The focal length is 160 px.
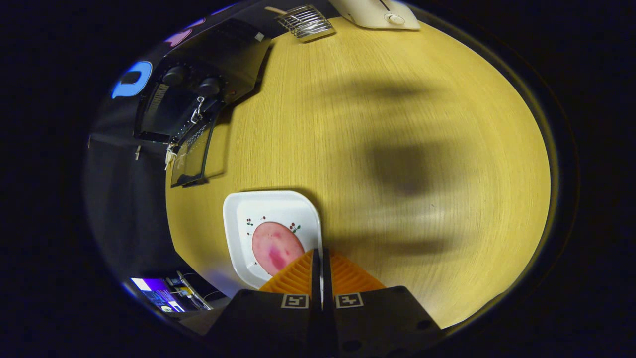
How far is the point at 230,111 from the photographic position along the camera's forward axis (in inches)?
8.90

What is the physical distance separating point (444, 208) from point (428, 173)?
0.041 metres

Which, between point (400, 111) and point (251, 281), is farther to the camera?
point (251, 281)

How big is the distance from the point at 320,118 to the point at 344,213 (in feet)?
0.377

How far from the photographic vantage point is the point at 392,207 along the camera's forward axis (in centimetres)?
13.2

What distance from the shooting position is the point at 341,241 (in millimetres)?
151

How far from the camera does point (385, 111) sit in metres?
0.132

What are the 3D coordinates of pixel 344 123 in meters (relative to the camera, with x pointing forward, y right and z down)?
(0.149, 0.021, -0.066)

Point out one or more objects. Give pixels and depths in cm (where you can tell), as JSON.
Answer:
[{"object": "pink food", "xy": [276, 246]}, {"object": "toaster oven", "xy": [191, 105]}, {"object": "white plate", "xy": [239, 219], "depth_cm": 20.3}]

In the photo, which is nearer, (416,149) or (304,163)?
(416,149)

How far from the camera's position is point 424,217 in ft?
0.394

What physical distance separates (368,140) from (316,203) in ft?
0.286

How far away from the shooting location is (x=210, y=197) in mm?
254

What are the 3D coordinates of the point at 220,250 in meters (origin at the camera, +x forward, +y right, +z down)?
(0.255, -0.216, 0.167)

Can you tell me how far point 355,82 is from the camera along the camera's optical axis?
14.1 cm

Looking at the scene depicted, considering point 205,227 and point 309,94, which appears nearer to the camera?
point 309,94

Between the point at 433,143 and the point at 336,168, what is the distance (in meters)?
0.097

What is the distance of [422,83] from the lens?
0.111 m
